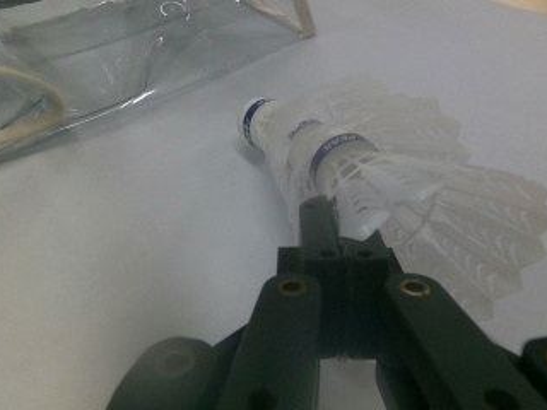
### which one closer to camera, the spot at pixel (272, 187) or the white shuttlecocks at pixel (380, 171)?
The white shuttlecocks at pixel (380, 171)

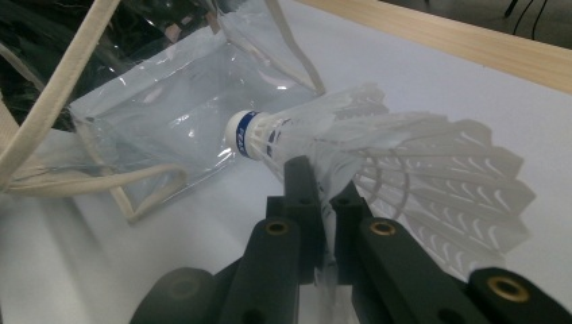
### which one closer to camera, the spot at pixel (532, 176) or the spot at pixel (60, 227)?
The spot at pixel (532, 176)

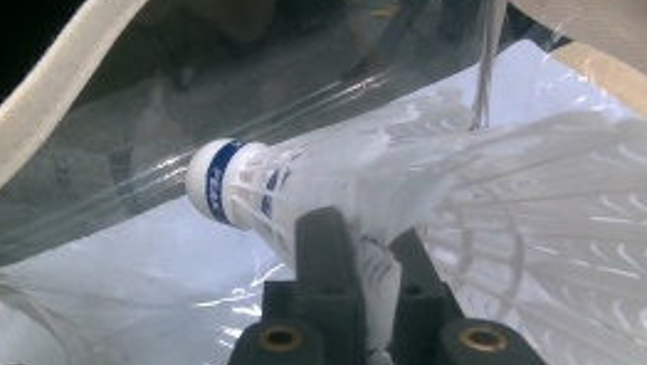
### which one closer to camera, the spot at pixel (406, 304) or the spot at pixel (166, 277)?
The spot at pixel (406, 304)

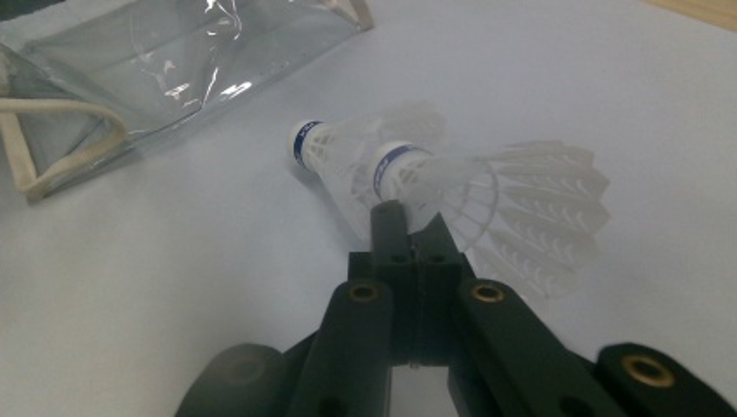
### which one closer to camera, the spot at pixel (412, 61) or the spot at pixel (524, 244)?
The spot at pixel (524, 244)

